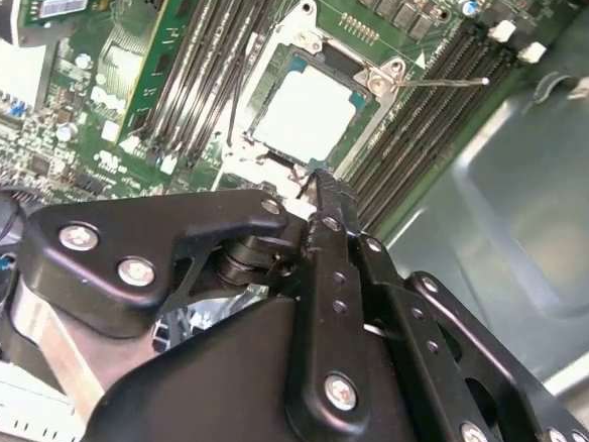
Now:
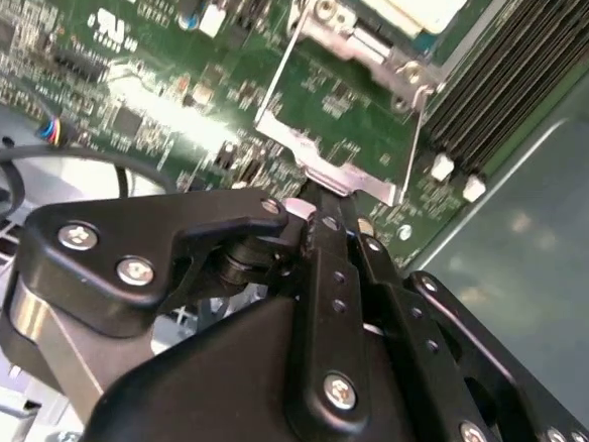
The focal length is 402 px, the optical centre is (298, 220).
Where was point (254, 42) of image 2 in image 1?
[202, 165]
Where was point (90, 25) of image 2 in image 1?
[95, 159]
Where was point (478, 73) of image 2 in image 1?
[359, 178]
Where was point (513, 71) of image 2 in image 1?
[384, 175]
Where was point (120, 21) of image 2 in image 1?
[114, 157]
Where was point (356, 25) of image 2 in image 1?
[266, 156]
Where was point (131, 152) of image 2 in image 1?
hidden
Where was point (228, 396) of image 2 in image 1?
on the gripper
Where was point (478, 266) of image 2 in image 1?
hidden
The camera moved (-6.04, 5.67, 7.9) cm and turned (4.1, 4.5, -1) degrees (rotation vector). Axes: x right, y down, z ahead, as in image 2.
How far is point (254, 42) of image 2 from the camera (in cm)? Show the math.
In image 1: (202, 165)
Lens distortion: small
With the camera's turn undone = (202, 165) rotated by (-4.1, -4.5, 1) degrees = (170, 191)
Disparity in y = 191 − 42 = 149 px
Pixels from centre = 191 − 220 = -29 px
Depth = (focal length × move down − pixels from centre × move ahead) ÷ disparity = (402 × 5.67 − (-29) × 7.9) ÷ 149 = (2279.34 − (-229.1)) ÷ 149 = 2508.44 ÷ 149 = 16.8 cm
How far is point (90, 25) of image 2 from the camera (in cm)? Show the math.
In image 1: (95, 159)
Lens distortion: small
With the camera's turn undone = (95, 159) rotated by (-4.1, -4.5, 1) degrees = (57, 182)
Disparity in y = 182 − 25 = 157 px
Pixels from centre = 182 − 220 = -38 px
Depth = (focal length × move down − pixels from centre × move ahead) ÷ disparity = (402 × 5.67 − (-38) × 7.9) ÷ 157 = (2279.34 − (-300.2)) ÷ 157 = 2579.54 ÷ 157 = 16.4 cm
